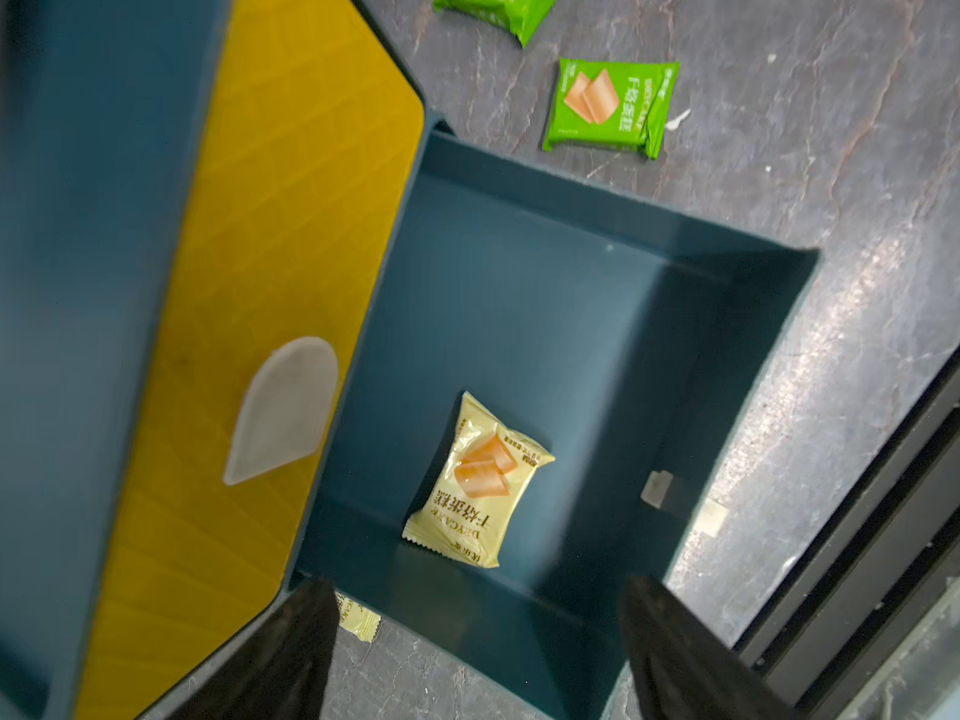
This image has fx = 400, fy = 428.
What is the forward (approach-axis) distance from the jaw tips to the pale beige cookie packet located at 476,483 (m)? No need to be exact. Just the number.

0.09

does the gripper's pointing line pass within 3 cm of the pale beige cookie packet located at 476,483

No.

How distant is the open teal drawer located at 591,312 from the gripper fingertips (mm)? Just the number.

146

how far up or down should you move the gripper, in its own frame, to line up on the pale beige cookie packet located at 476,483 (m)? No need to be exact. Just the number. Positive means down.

0.05

